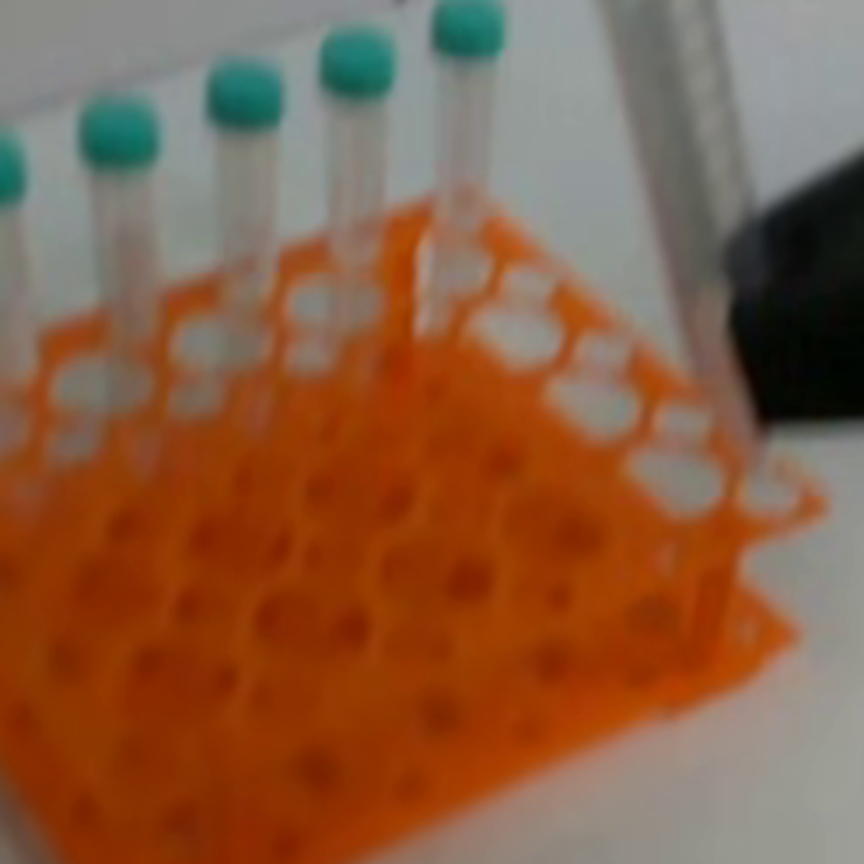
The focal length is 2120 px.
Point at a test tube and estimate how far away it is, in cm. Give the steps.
Pixel: (239, 89)
Edge pixels: (244, 61), (244, 365)
Apparent size = 365 − 61 = 304 px
Physical size ≈ 8.3 cm
Depth = focal length × physical size ÷ apparent size = 2120 × 8.3 ÷ 304 = 57.9 cm
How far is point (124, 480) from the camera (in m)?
0.506
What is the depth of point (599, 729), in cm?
52.7
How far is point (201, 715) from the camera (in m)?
0.448
